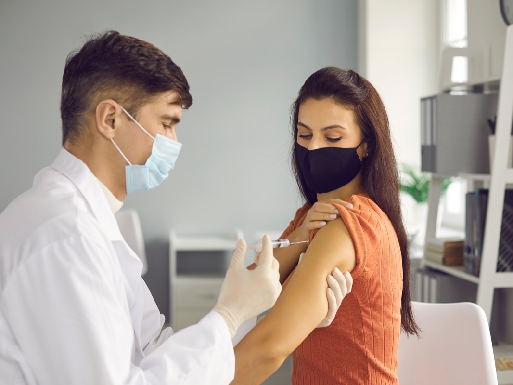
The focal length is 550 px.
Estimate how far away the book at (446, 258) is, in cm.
266.2
